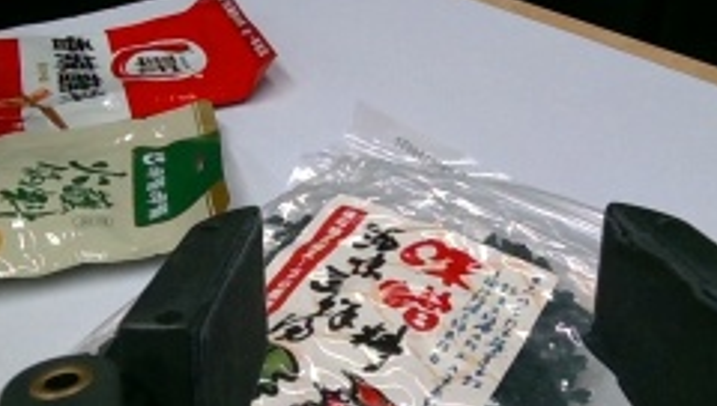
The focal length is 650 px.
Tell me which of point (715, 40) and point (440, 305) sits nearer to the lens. point (440, 305)
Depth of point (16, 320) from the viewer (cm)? roughly 26.0 cm
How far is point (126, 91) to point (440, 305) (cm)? roughly 26.7 cm
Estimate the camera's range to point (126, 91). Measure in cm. roughly 40.4 cm
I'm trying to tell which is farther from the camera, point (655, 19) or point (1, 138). point (655, 19)
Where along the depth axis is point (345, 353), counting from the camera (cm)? roughly 20.8 cm
